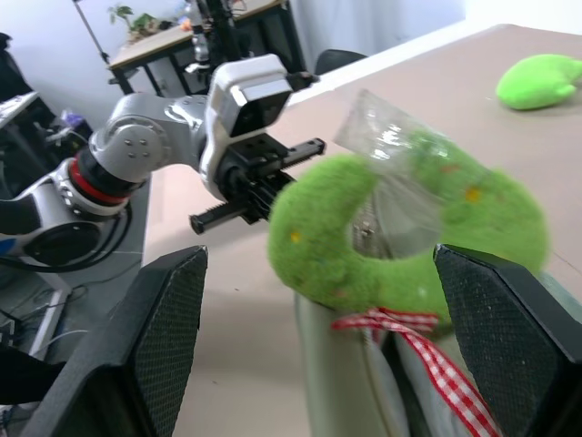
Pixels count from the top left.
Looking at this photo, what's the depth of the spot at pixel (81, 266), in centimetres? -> Approximately 38.4cm
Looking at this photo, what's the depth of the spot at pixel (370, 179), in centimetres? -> Approximately 18.0cm
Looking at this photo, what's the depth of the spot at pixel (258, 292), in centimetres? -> Approximately 35.1cm
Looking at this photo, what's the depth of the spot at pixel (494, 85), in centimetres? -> Approximately 52.4cm
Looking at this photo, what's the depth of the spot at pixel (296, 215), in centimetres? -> Approximately 18.4cm
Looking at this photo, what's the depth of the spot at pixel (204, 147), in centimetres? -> Approximately 27.9cm
